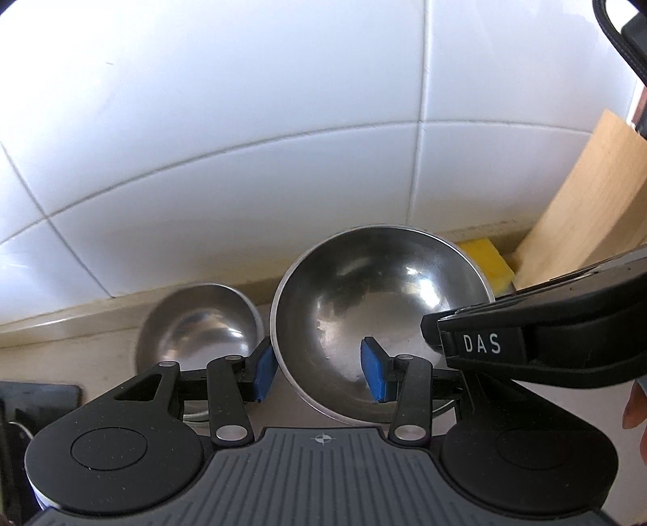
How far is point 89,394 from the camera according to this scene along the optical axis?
9.42 inches

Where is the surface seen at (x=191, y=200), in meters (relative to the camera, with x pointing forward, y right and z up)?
(0.196, -0.095, 0.048)

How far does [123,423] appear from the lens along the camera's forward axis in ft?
0.176

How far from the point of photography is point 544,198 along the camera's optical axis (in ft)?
0.795

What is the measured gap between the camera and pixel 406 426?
0.062 metres

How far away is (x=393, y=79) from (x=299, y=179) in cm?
9.2

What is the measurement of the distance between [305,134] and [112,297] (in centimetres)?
25.9

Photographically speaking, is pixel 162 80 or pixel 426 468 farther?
pixel 162 80

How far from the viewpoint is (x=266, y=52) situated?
0.425ft

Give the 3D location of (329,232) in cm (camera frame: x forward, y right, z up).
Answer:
(23.9, 0.4, 2.9)

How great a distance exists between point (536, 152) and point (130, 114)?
0.309 metres

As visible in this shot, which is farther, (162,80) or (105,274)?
(105,274)

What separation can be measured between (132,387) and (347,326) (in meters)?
0.113

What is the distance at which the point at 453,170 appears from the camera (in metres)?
0.208

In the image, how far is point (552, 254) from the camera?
252 millimetres

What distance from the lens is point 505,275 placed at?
0.248 metres

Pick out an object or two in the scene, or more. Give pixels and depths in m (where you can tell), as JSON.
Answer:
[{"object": "wooden block", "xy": [586, 211]}, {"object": "worktop", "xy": [81, 347], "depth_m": 0.277}, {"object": "tiled wall", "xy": [242, 161], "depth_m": 0.181}, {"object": "yellow sponge", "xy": [489, 263], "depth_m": 0.257}, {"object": "smaller steel bowl", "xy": [198, 323], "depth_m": 0.263}]

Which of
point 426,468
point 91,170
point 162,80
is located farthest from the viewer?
point 91,170
